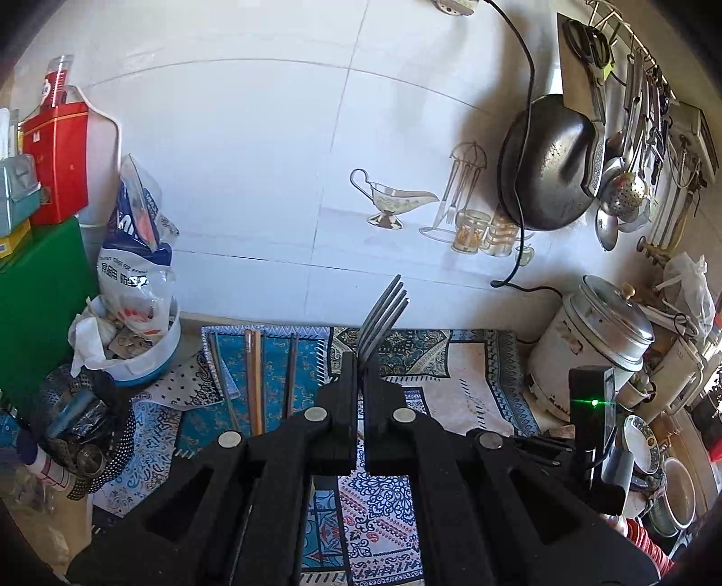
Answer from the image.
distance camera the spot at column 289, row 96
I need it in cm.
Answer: 27.9 centimeters
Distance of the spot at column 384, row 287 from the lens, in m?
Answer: 0.463 meters
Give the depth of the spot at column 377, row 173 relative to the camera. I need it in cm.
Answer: 35.5 centimeters
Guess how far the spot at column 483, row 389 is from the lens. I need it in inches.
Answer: 20.0 inches
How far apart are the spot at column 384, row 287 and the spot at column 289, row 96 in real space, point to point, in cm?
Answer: 32.8 centimeters
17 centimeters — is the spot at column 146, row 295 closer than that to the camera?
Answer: no
